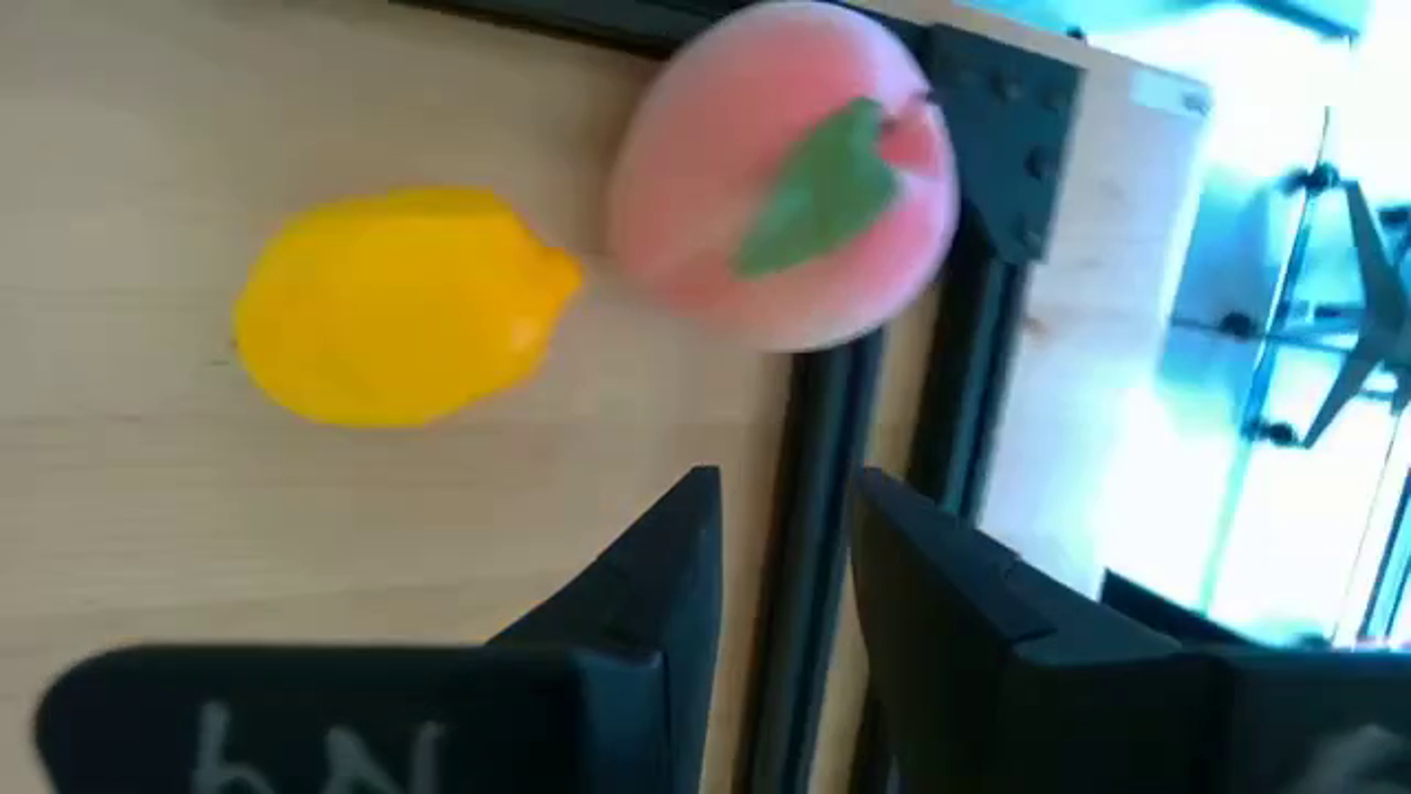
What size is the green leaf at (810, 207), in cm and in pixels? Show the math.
Actual size ≈ 3.4 cm
Edges: (743, 275), (875, 142)
Size in pixels = √((875 - 743)² + (275 - 142)²) = 187 px
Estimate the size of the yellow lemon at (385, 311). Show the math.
Actual size ≈ 6.8 cm
Edges: (235, 336), (581, 279)
Size in pixels = √((581 - 235)² + (336 - 279)²) = 351 px
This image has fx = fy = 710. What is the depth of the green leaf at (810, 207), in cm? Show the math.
Depth = focal length × actual size / size in pixels = 710 × 3.4 / 187 = 12.9 cm
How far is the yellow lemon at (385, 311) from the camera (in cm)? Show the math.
Depth = focal length × actual size / size in pixels = 710 × 6.8 / 351 = 13.8 cm
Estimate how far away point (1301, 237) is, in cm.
148.5
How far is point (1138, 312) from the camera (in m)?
0.272
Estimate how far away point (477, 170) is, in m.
0.173
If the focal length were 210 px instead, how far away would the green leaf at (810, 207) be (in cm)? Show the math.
Depth = focal length × actual size / size in pixels = 210 × 3.4 / 187 = 3.8 cm
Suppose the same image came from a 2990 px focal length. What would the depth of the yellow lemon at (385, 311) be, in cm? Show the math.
Depth = focal length × actual size / size in pixels = 2990 × 6.8 / 351 = 57.9 cm
